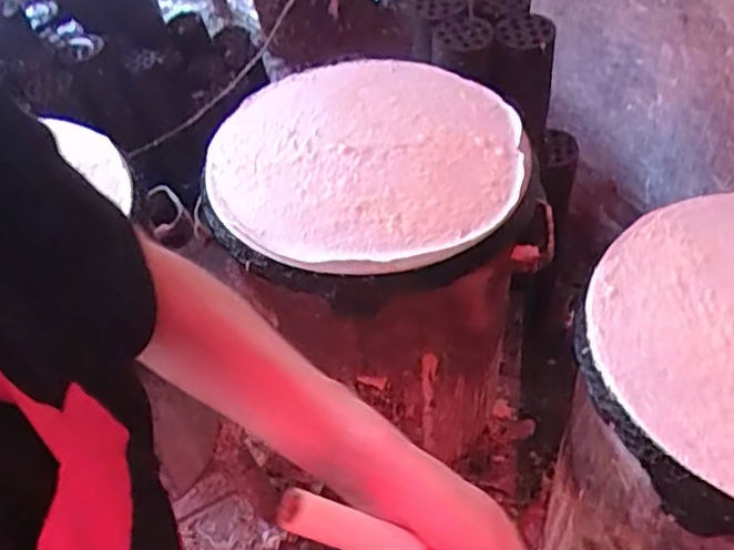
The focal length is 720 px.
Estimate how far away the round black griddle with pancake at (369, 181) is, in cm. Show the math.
Endpoints: (199, 196), (542, 196)
True span: about 41.1 cm
Apparent span = 542 - 199 = 343 px
Depth = focal length * true span / apparent span = 720 * 41.1 / 343 = 86.3 cm
